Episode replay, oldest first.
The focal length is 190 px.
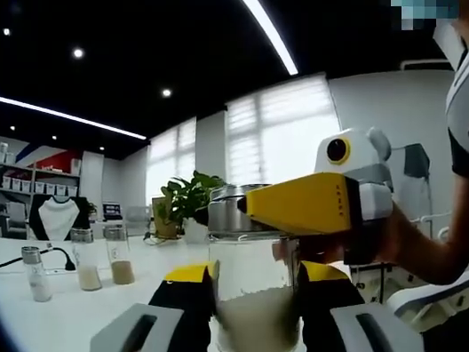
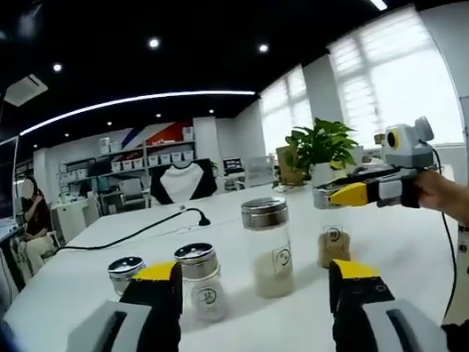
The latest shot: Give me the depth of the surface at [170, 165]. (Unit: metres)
1.32 meters or so.
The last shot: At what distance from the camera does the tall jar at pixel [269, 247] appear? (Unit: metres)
Looks like 0.19 meters.
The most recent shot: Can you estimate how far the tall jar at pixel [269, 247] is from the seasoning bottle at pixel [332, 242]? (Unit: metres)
~0.10 meters
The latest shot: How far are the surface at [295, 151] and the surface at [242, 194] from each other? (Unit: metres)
Straight line: 0.40 meters.
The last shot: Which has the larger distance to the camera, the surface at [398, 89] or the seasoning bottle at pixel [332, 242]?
The surface at [398, 89] lies farther out.
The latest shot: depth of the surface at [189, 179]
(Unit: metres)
1.27 meters from the camera.
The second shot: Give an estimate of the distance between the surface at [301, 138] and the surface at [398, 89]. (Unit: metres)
My estimate is 1.88 meters.
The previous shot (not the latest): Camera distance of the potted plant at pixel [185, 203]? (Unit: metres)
0.90 meters.
